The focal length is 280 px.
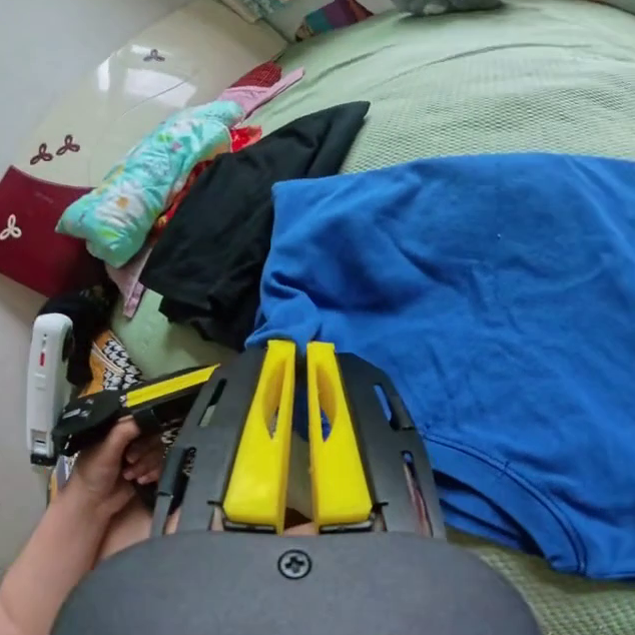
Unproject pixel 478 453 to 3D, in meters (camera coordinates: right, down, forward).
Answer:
(0.106, 0.085, 0.151)

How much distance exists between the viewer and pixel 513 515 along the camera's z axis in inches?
4.70

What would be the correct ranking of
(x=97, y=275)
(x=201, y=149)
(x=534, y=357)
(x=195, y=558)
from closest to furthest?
(x=195, y=558) < (x=534, y=357) < (x=201, y=149) < (x=97, y=275)

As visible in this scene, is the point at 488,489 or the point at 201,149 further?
the point at 201,149

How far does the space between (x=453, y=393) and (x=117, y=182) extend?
0.829 meters

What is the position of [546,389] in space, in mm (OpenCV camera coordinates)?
(155, 43, 147)

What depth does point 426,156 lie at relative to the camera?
304 mm

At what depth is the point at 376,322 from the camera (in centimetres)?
24.9

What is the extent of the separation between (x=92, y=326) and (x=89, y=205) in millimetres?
371

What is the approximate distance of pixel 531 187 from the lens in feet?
0.615

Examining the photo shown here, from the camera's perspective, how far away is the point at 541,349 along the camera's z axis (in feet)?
0.529

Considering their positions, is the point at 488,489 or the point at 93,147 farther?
the point at 93,147

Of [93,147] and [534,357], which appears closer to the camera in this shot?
[534,357]

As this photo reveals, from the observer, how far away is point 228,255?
0.363 metres

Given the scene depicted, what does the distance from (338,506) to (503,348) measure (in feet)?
0.593

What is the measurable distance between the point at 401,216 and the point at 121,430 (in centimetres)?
30.0

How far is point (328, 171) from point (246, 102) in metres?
0.920

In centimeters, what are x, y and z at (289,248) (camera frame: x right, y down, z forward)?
(-2.6, -6.7, 26.8)

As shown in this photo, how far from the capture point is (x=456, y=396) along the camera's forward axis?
183 mm

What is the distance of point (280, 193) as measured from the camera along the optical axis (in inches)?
11.71

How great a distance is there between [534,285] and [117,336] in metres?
0.909

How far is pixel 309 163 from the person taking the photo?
0.367 meters

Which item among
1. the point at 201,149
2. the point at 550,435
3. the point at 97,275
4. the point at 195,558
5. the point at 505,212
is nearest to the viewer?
the point at 195,558
